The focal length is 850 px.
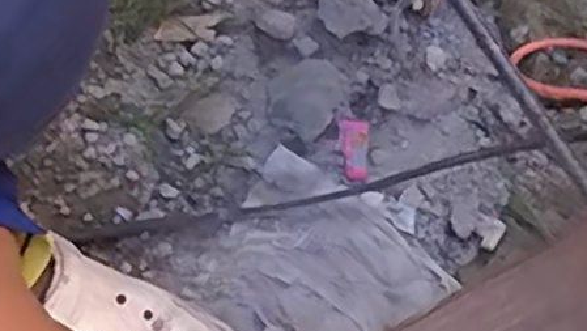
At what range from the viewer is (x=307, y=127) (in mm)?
741

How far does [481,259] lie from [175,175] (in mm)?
265

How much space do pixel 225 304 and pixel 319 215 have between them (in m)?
0.105

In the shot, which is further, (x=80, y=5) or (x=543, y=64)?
(x=543, y=64)

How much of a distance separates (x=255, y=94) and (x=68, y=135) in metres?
0.164

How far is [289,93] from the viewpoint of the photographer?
744 mm

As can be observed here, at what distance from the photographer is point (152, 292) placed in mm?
665

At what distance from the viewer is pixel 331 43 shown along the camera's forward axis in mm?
761

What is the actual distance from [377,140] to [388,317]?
15.6 centimetres

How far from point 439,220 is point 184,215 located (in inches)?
8.41

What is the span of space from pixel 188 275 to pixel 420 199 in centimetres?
20.2

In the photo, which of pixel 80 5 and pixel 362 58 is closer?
pixel 80 5

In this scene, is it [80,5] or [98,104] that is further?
[98,104]

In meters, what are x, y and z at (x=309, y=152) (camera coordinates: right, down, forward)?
(0.014, -0.011, 0.735)

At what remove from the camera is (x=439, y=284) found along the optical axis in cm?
68.7

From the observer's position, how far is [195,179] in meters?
0.727

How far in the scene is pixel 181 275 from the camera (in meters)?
0.705

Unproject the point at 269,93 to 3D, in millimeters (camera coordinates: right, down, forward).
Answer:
(-20, -63, 745)

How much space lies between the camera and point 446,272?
0.697 metres

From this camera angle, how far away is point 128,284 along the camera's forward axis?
0.666 meters

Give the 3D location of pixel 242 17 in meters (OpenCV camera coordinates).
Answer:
(-0.046, -0.133, 0.764)
